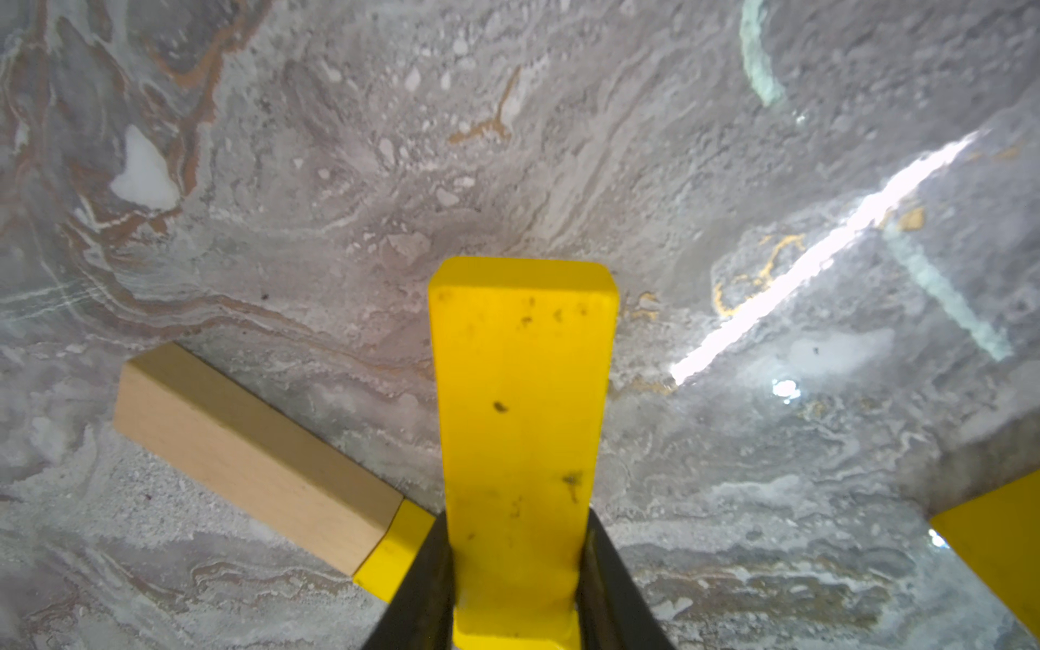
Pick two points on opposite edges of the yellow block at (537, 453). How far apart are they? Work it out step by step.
True size: about 2.9 cm
Endpoints: (442, 453), (596, 453)
Apparent size = 596 - 442 = 154 px
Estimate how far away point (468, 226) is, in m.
0.090
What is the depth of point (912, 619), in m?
0.113
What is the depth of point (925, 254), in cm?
7.7
